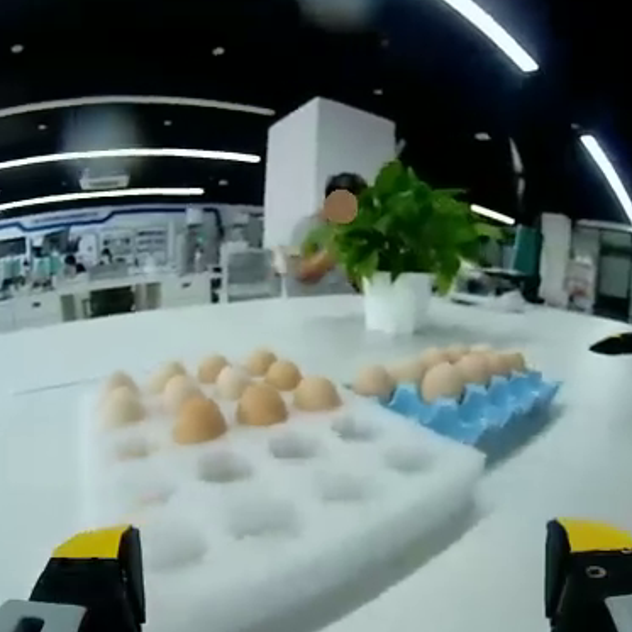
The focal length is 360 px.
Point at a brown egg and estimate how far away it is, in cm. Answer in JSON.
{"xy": [316, 395], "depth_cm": 29.1}
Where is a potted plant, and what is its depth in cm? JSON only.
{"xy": [402, 248], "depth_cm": 63.4}
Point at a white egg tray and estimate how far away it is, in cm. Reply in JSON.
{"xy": [260, 519], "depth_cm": 16.6}
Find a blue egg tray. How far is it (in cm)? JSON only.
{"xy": [497, 414], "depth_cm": 29.7}
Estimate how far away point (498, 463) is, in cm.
26.9
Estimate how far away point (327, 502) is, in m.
0.18
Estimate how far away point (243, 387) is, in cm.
30.2
